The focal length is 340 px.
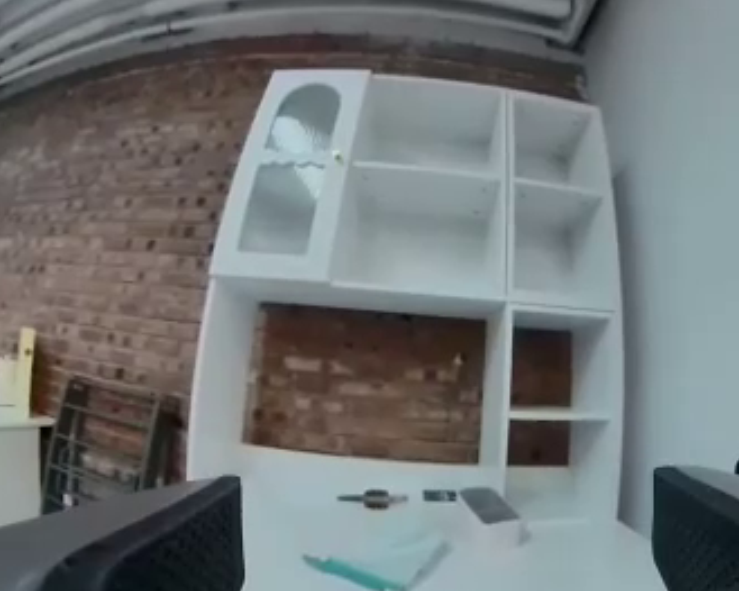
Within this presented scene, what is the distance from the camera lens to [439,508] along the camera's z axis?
28.29 inches

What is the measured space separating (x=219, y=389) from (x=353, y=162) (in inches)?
26.34

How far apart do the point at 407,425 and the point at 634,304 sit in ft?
2.672

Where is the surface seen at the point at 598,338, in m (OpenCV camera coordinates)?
(0.574, 0.106, 0.728)

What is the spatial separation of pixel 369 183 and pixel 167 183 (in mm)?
917

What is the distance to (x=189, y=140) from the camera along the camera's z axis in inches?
53.34

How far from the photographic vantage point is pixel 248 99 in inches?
54.11

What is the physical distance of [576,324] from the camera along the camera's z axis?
0.789 meters

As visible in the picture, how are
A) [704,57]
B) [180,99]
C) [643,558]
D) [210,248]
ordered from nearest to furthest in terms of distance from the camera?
[643,558], [704,57], [210,248], [180,99]

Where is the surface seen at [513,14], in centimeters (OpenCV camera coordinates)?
(55.0, -123.6, 115.3)

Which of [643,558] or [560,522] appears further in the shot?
[560,522]

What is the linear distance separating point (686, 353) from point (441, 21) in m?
1.652

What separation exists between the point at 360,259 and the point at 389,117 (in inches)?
18.90

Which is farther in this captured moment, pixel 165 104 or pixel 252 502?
pixel 165 104

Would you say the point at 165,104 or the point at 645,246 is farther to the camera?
the point at 165,104

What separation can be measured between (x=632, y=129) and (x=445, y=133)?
2.201 ft

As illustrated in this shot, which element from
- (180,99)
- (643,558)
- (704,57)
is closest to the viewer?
(643,558)

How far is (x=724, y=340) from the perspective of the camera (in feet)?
1.625

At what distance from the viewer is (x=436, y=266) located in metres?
1.012

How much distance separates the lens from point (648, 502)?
0.640 metres

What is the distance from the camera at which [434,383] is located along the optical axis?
99.8 centimetres

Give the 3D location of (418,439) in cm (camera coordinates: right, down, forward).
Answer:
(13.7, 43.3, 96.3)

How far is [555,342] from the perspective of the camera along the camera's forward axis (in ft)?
3.176
